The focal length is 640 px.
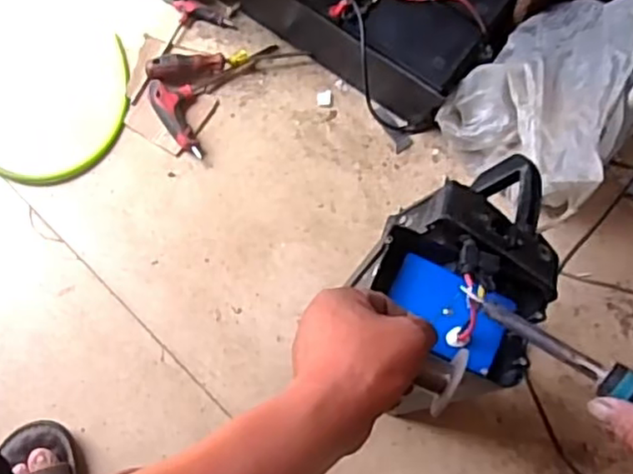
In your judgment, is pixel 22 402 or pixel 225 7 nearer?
pixel 22 402

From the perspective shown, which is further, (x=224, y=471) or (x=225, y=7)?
(x=225, y=7)

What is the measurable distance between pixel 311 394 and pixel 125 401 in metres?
0.451

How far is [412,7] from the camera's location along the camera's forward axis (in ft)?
2.889

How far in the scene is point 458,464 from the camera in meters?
0.786

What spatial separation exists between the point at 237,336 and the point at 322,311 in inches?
15.11

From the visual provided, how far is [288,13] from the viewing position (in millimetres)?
956

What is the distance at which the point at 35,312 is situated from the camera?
74.6cm

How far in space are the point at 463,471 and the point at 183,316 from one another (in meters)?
0.381

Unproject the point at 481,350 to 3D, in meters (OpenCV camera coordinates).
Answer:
(0.128, 0.093, 0.541)

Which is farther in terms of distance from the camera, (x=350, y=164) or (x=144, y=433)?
(x=350, y=164)

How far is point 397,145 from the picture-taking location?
93.2cm

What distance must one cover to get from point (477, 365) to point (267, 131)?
0.482 metres

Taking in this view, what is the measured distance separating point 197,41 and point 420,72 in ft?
1.030

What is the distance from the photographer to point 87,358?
73.9 centimetres

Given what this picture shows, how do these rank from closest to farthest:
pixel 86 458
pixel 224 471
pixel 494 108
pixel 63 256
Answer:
pixel 224 471
pixel 86 458
pixel 63 256
pixel 494 108

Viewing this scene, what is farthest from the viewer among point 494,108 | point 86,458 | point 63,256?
point 494,108

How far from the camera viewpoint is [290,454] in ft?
1.098

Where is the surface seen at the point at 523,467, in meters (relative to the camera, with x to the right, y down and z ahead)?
(0.239, 0.276, 0.796)

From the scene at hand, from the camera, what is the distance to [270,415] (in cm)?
34.2

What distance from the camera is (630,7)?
79.2cm

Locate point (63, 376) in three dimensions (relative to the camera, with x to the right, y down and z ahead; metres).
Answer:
(-0.306, 0.169, 0.728)

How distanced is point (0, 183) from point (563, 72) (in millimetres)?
695
